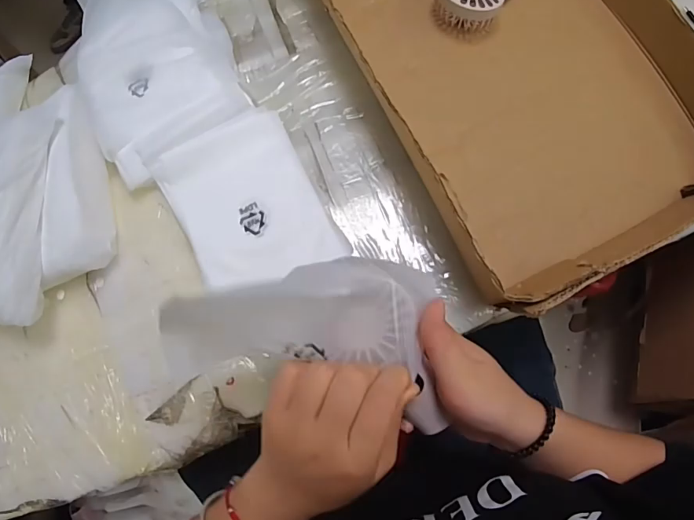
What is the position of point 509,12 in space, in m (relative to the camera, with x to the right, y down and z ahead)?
(0.160, -0.243, 0.411)

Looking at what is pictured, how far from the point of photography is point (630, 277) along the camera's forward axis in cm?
108.4

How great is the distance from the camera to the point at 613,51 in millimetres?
399

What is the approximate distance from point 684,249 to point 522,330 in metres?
0.54

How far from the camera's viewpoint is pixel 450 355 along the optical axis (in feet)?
0.88

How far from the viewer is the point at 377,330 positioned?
0.26 metres

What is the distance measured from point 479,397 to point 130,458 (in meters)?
0.28

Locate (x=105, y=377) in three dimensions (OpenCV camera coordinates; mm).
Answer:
(-201, 99, 358)

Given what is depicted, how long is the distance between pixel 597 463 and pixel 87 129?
1.618 ft

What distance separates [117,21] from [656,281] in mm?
1031

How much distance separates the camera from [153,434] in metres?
0.34

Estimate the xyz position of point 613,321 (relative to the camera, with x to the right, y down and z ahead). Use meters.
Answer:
(0.657, 0.158, 1.058)

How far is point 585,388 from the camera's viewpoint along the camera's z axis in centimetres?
102.6

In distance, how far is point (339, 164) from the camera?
38.4 centimetres

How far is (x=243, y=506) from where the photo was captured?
0.913ft

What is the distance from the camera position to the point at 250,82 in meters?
0.41
